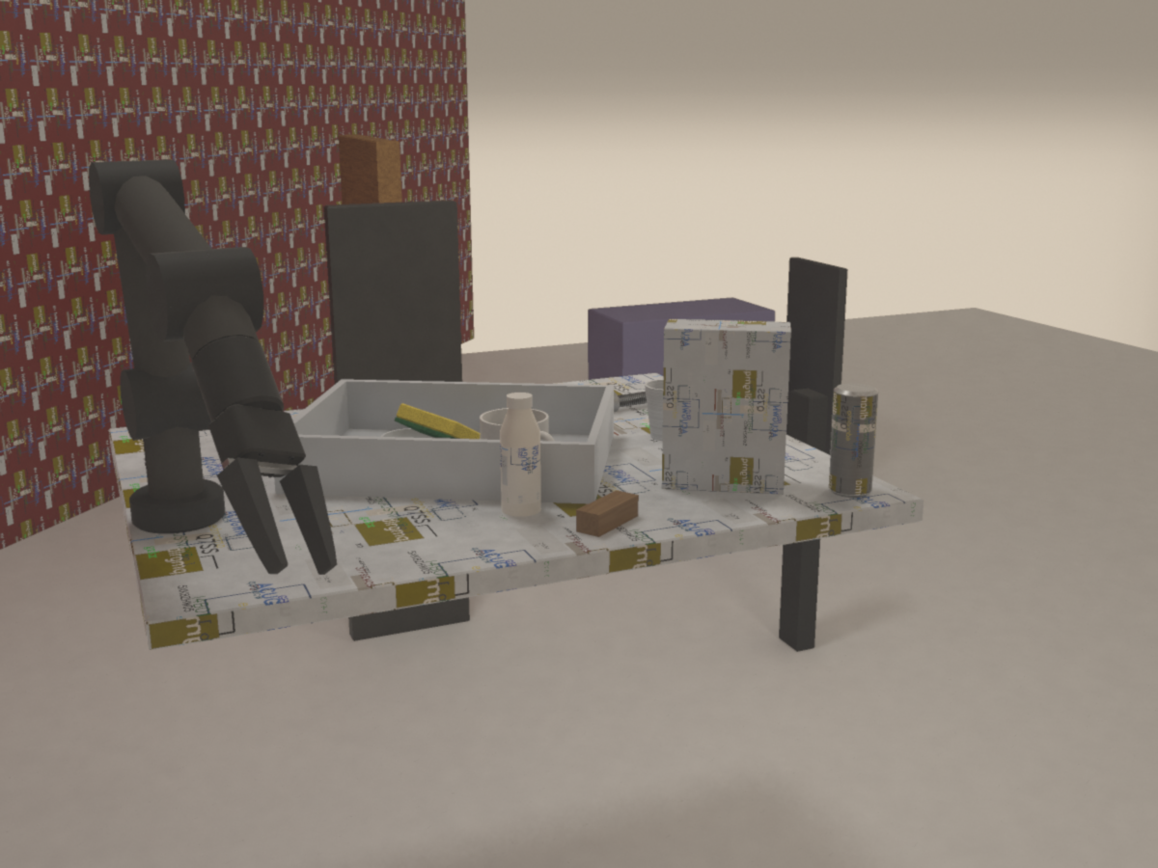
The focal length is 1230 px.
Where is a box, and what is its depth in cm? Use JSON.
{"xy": [725, 405], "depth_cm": 150.4}
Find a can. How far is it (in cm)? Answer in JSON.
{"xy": [853, 440], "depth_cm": 148.8}
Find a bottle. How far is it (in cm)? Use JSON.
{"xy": [520, 458], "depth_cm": 143.1}
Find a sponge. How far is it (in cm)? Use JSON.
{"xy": [433, 424], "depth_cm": 159.4}
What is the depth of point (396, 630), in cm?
307.3
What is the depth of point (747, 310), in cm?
383.4
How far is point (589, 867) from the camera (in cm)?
216.3
